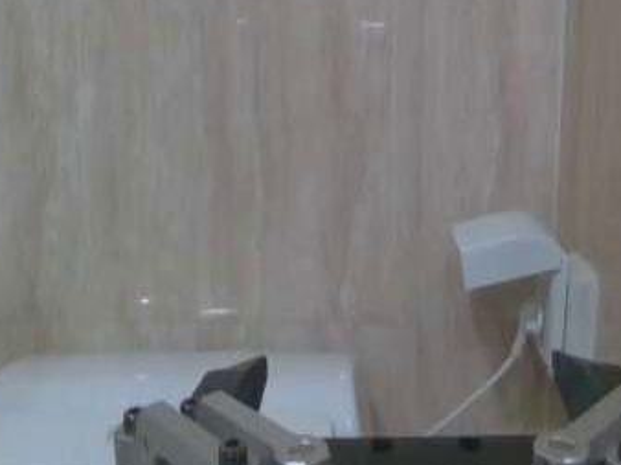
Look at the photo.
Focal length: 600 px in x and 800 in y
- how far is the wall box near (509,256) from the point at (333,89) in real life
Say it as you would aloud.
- Twenty-seven centimetres.
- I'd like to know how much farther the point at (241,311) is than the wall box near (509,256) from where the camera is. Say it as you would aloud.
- Nineteen centimetres.
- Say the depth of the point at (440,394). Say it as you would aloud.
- Seventy-nine centimetres.
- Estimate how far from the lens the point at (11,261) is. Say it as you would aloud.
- Eighty-two centimetres.
